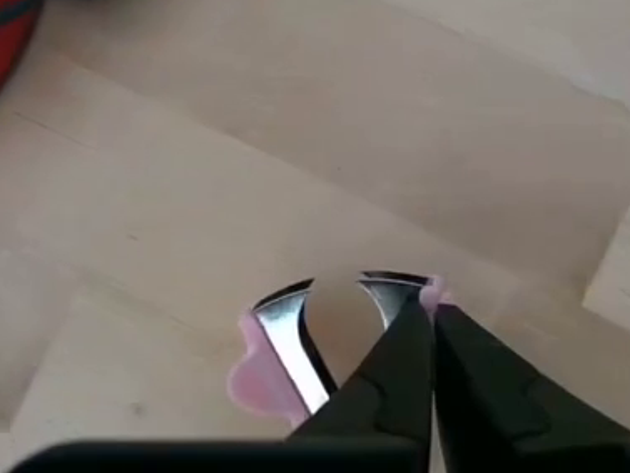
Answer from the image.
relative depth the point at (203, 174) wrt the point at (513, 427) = 8 centimeters.
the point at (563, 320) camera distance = 12 centimeters.
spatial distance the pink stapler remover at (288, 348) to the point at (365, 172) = 5 centimeters.
